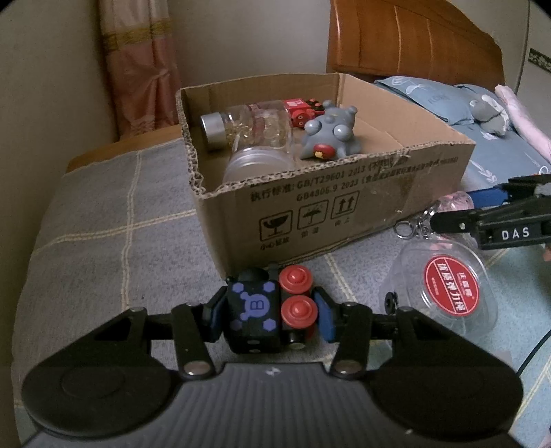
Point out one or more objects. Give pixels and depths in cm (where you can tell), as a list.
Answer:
- glass jar (248, 126)
- red toy car (300, 109): 29.2 cm
- black fidget cube (255, 310): 12.6 cm
- curtain (138, 62): 56.7 cm
- clear lid (258, 164)
- red label (448, 286): 12.3 cm

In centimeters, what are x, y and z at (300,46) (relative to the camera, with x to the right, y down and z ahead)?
(12.6, -86.3, 96.5)

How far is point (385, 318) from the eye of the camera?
0.093 meters

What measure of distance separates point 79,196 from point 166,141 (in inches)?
5.49

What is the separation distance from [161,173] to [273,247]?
0.174m

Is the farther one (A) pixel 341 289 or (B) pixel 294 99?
(B) pixel 294 99

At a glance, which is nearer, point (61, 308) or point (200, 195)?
point (200, 195)

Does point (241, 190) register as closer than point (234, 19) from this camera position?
Yes

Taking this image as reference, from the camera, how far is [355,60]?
35.54 inches

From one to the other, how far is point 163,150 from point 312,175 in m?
0.240

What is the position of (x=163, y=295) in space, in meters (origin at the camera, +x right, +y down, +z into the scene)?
(-0.076, 0.044, 0.162)

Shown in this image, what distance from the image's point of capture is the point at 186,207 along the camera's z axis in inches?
8.73

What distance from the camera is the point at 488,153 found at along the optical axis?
59.9 cm

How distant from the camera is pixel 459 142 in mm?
167

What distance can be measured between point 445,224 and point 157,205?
25.1 centimetres

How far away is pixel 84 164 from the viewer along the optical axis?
284mm

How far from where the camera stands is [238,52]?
2.992 ft

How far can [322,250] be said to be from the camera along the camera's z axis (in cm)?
18.6
